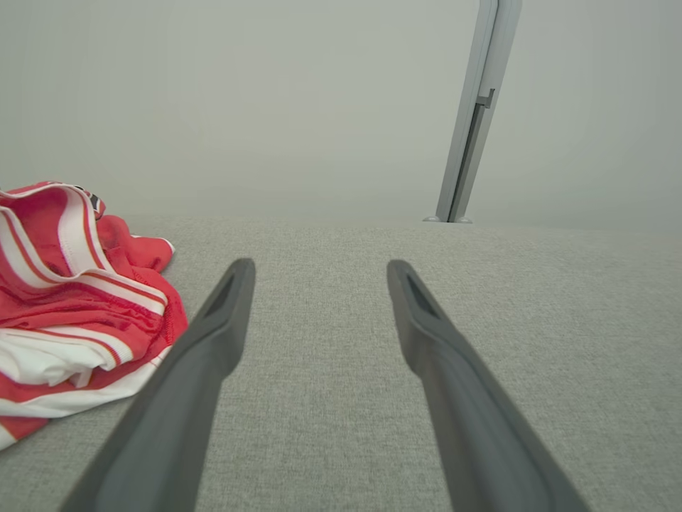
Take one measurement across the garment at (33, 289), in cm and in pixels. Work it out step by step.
Real size ~ 15.2 cm
Endpoints: (33, 185), (33, 431)
Size in the image = 431 - 185 = 246 px
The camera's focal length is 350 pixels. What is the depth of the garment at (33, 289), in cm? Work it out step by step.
Depth = focal length * real size / size in the image = 350 * 15.2 / 246 = 21.6 cm
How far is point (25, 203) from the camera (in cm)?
22.6
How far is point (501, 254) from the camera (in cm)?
37.5
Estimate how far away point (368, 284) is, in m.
0.315
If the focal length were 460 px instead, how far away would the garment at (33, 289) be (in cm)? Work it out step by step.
Depth = focal length * real size / size in the image = 460 * 15.2 / 246 = 28.4 cm
